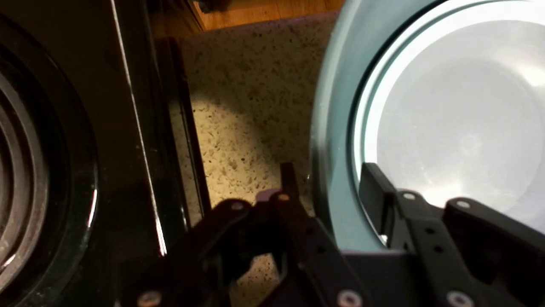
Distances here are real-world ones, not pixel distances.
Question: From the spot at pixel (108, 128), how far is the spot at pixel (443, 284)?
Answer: They're about 194 millimeters apart.

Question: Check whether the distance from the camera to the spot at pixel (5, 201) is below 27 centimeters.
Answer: Yes

